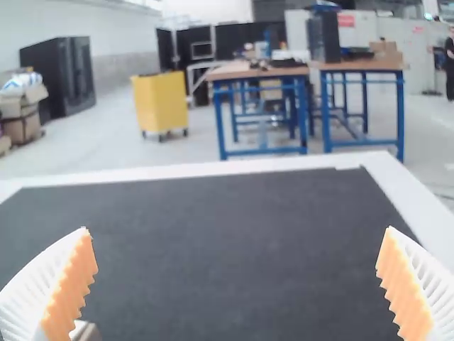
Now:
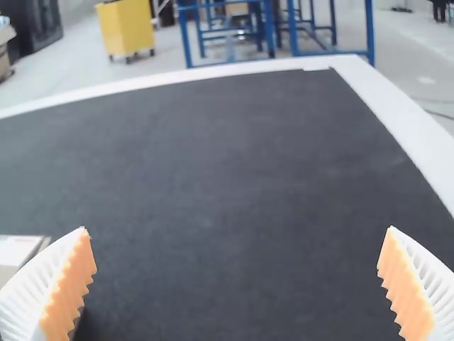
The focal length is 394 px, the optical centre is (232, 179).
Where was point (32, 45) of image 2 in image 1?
[64, 108]
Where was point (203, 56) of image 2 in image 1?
[236, 141]
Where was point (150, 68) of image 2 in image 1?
[182, 149]
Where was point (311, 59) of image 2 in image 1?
[342, 156]
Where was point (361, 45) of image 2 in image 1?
[391, 135]
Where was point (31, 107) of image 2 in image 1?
[64, 180]
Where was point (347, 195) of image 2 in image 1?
[367, 297]
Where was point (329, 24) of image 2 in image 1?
[361, 111]
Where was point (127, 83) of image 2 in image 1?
[161, 169]
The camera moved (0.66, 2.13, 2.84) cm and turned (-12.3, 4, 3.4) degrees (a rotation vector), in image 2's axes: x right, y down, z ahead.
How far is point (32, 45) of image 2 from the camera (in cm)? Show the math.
In image 1: (64, 108)
Lens distortion: too large to triangulate
Estimated depth ≈ 620.6 cm
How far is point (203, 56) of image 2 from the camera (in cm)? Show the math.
In image 1: (236, 141)
Lens distortion: too large to triangulate
Estimated depth ≈ 413.5 cm
